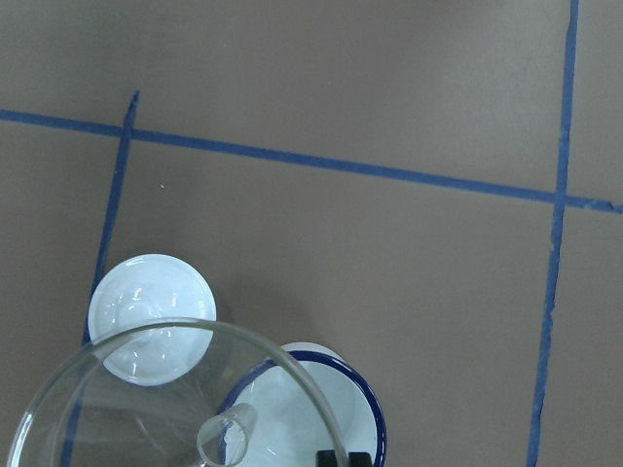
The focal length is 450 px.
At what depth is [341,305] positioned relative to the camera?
397 millimetres

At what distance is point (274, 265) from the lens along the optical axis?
40.1 cm

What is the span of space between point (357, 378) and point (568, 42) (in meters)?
0.37

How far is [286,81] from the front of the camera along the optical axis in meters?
0.42

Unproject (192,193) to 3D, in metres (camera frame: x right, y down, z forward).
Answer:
(-0.107, -0.039, 0.406)

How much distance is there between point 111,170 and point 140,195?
0.115ft

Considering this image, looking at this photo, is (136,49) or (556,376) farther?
(136,49)

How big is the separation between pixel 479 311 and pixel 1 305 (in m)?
0.42

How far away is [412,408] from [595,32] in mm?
389

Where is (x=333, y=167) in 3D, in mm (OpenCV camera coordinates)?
(19, -62, 410)

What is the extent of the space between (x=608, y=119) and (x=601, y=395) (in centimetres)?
25.0

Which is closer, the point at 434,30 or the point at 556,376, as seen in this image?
the point at 556,376

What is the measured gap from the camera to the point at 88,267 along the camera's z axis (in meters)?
0.40

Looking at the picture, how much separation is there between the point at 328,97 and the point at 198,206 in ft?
0.51

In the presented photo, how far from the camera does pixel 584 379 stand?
0.39m

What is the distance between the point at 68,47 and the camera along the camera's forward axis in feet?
1.38

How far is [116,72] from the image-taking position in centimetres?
41.7

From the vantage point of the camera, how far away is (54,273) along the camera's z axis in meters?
0.40

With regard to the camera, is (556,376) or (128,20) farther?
(128,20)

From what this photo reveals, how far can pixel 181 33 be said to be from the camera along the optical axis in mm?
421

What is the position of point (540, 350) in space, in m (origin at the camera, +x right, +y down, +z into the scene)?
(0.200, 0.101, 0.396)
